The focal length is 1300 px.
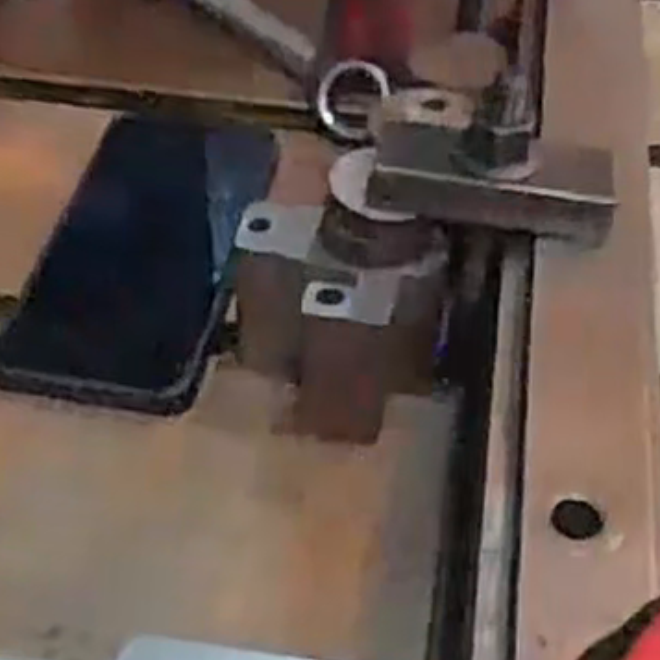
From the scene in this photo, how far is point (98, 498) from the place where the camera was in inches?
18.14

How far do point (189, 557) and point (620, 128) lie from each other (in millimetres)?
219

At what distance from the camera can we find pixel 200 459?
0.47 m

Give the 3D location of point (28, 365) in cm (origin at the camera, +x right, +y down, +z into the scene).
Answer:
(-11.3, 1.3, 48.7)

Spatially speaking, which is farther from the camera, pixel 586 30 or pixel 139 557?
pixel 586 30

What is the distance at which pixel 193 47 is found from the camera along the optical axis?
0.71 meters

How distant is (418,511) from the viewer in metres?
0.45

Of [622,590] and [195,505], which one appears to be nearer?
[622,590]

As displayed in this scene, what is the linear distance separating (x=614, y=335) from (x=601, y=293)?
0.062ft

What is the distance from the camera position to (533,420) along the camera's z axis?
376 millimetres

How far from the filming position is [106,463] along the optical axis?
47.0 centimetres

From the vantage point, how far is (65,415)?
0.48 metres

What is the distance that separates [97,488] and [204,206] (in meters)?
0.14

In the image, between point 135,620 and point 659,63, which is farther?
point 659,63

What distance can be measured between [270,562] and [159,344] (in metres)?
0.10

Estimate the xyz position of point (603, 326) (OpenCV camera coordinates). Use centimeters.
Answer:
(8.6, -0.1, 40.6)

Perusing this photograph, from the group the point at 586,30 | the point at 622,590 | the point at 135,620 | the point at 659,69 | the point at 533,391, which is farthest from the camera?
the point at 659,69

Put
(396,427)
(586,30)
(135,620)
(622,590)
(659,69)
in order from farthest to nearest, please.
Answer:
(659,69) > (586,30) > (396,427) > (135,620) > (622,590)

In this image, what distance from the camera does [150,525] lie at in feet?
1.49

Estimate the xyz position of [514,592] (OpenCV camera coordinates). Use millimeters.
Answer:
(48, 68, 339)

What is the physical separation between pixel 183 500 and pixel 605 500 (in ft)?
0.55

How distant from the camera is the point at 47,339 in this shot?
49.5 centimetres

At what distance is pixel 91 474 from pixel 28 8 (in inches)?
13.74
